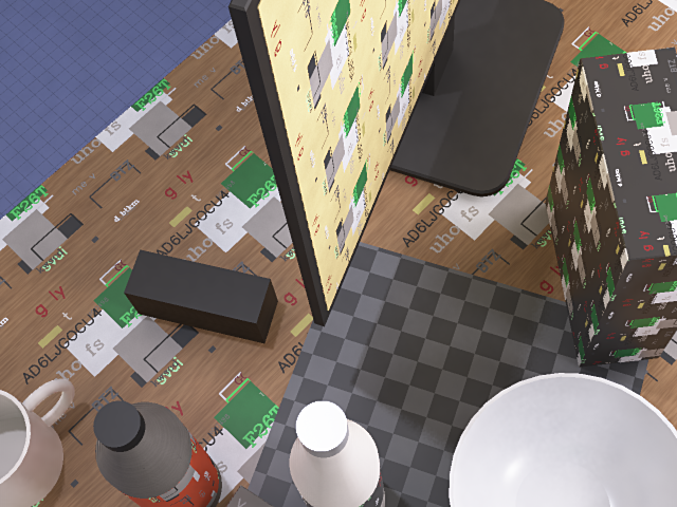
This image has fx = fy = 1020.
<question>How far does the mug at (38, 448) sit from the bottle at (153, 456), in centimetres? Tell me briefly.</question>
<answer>16.0cm or so.</answer>
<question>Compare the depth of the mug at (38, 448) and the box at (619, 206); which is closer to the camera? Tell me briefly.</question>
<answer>Should be the box.</answer>
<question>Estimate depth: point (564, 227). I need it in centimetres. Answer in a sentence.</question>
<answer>It's about 83.1cm away.</answer>
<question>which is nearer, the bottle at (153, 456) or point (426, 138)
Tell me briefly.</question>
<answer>Closer: the bottle at (153, 456)</answer>
